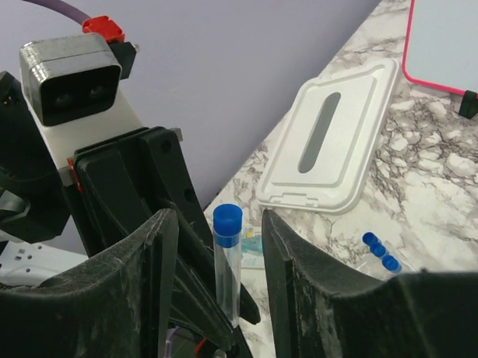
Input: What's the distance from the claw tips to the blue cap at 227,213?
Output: 0.005 meters
